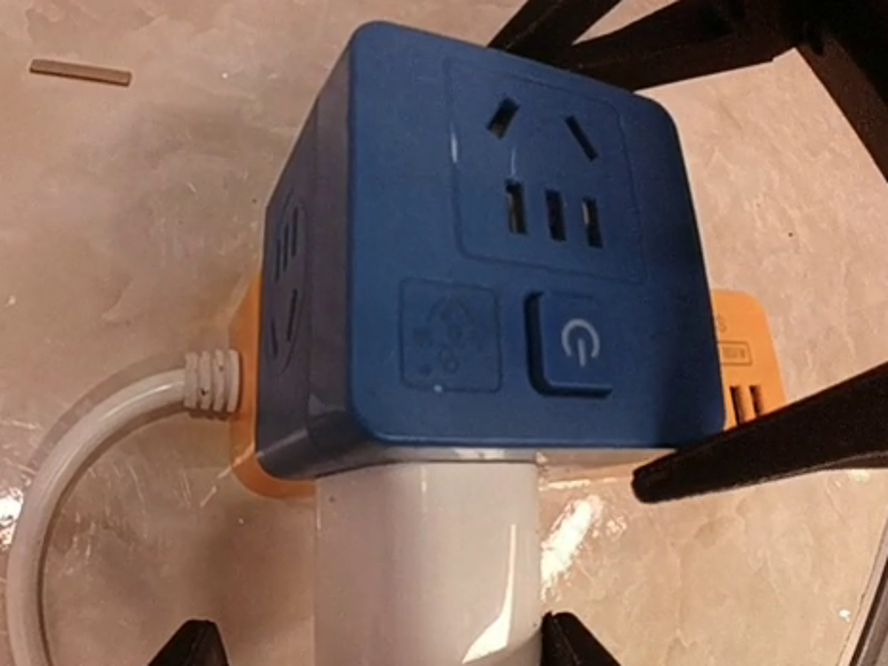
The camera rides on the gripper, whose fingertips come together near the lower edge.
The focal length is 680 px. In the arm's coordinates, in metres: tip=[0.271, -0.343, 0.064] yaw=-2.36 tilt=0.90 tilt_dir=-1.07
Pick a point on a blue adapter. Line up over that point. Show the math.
Blue adapter: pixel (486, 279)
Where the gripper would land: (378, 648)
Gap right in the picture: about 0.003 m
Gap up in the picture: about 0.047 m
Picture right, in the arm's axes = (cos(yaw), sin(yaw)) = (cos(-2.36), sin(-2.36)) = (-0.710, -0.704)
Picture up, in the arm's axes = (-sin(yaw), cos(yaw)) = (0.704, -0.710)
Move = gap right * picture right + gap up * picture up = 0.003 * (-0.710, -0.704) + 0.047 * (0.704, -0.710) = (0.031, -0.035) m
Target = tip + move = (0.271, -0.343) + (0.031, -0.035) = (0.302, -0.378) m
Length of the move = sqrt(0.031^2 + (-0.035)^2) = 0.047 m
Lined up before moving (within 0.02 m)? 0.047 >= 0.02, so no
